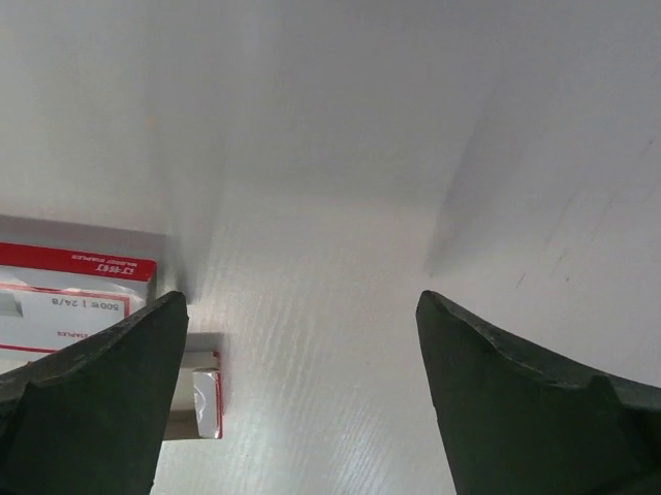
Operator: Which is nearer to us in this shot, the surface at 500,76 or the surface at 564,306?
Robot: The surface at 500,76.
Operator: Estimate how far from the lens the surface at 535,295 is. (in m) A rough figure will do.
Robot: 0.17 metres.
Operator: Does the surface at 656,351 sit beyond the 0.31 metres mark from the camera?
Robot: No.
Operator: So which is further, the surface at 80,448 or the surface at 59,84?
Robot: The surface at 59,84.
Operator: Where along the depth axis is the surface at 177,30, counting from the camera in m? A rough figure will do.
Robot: 0.11 metres.
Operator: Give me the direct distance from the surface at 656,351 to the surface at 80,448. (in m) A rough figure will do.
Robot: 0.23 metres.
